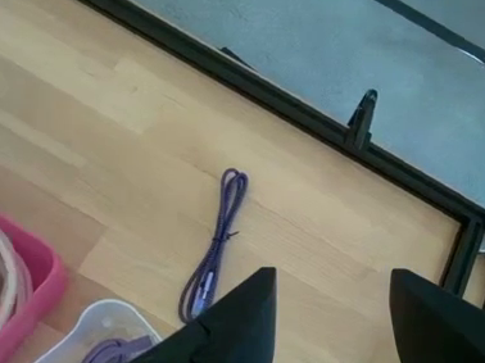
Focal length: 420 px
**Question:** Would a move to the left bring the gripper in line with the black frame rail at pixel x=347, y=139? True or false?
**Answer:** false

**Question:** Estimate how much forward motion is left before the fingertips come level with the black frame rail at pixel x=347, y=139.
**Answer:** 35.0 centimetres ahead.

